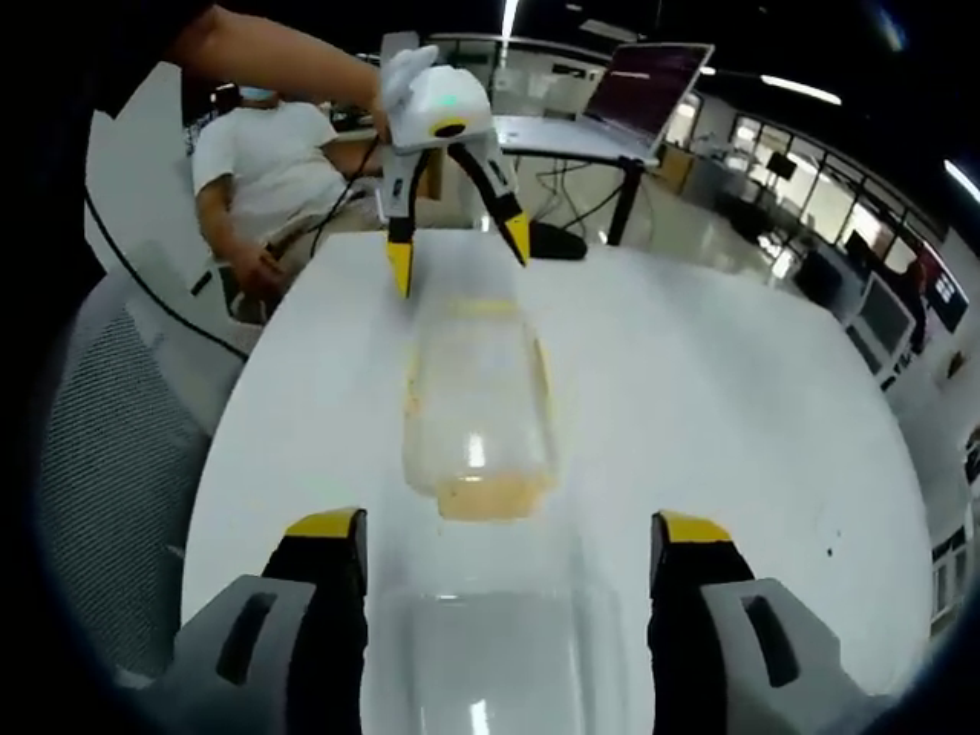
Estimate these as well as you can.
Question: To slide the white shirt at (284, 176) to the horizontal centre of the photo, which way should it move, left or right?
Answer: Right.

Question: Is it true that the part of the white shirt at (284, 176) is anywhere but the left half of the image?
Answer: No.

